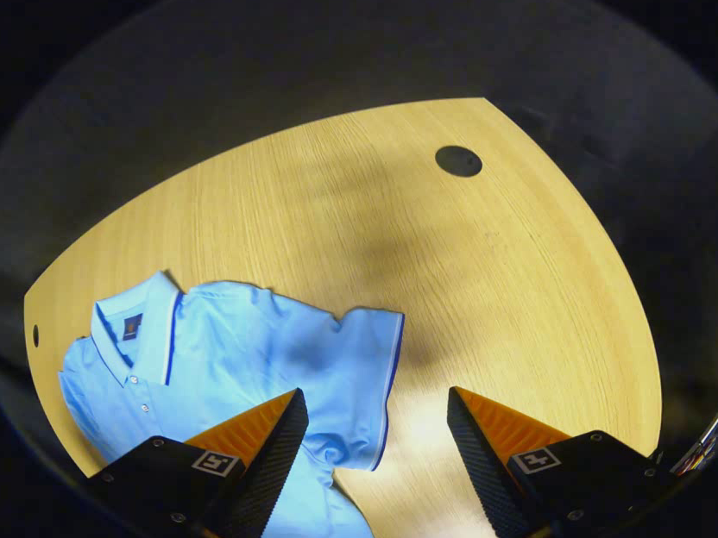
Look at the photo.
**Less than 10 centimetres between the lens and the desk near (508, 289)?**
No

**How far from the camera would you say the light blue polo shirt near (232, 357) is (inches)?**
8.4 inches.

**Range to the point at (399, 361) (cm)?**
That's 20.1 centimetres.

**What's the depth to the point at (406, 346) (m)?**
0.205 metres.

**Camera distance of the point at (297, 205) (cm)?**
About 26.6 centimetres.

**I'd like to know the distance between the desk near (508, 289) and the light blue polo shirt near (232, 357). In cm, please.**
25.1 centimetres

